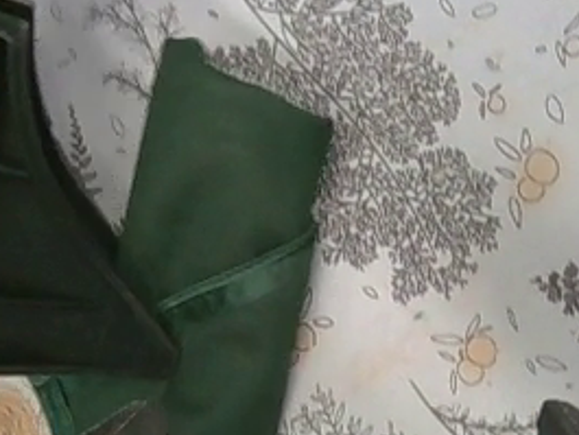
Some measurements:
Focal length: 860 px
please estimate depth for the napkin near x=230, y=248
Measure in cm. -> about 27.5 cm
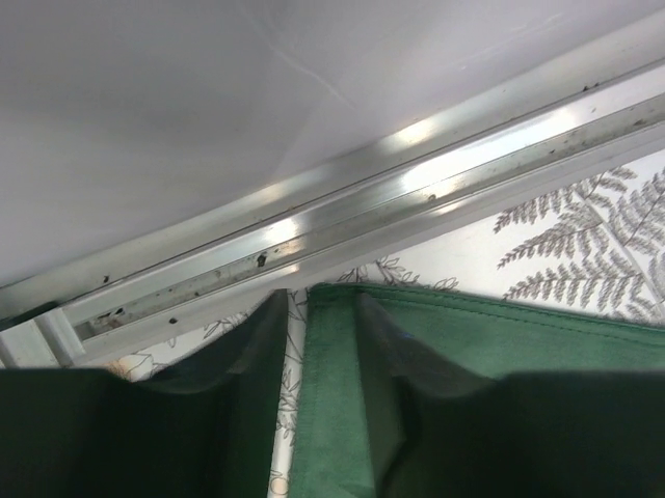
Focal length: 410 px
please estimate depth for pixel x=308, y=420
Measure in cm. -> about 16.7 cm
